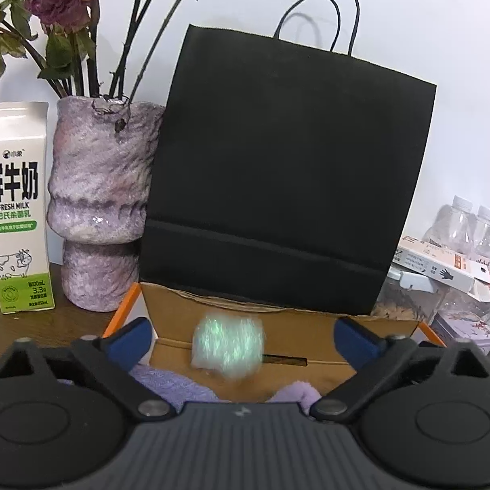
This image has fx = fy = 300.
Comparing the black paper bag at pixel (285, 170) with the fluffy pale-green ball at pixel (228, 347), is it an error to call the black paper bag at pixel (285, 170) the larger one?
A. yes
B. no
B. no

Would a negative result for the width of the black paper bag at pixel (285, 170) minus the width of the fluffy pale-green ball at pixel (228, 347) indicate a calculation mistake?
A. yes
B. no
A. yes

